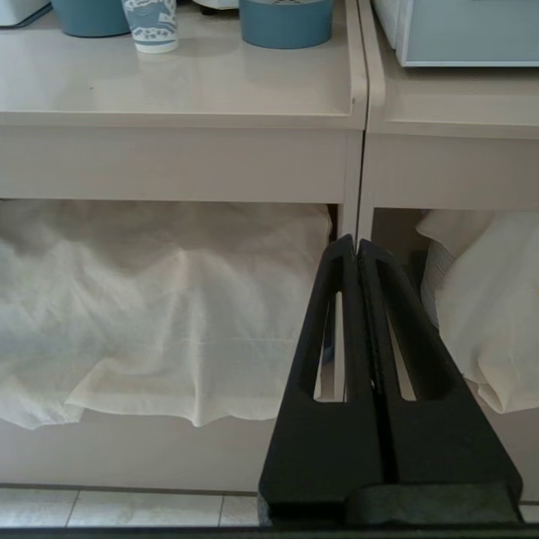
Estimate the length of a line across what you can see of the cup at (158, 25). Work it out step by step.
True size ≈ 5.3 cm
Edges: (130, 27), (176, 24)
Size in the image = √((176 - 130)² + (27 - 24)²) = 46 px
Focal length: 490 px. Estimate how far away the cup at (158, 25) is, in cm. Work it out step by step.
Distance = focal length × true size / size in the image = 490 × 5.3 / 46 = 56.5 cm
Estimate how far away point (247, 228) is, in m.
0.777
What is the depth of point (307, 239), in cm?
77.8
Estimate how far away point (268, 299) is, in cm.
76.4
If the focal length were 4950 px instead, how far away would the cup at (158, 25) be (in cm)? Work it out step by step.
Distance = focal length × true size / size in the image = 4950 × 5.3 / 46 = 570.3 cm
